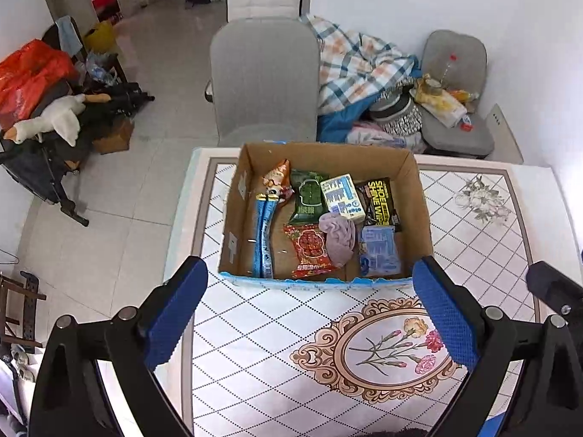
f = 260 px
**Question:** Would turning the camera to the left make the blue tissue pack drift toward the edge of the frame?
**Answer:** yes

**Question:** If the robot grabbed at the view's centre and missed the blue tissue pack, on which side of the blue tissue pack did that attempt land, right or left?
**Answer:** left

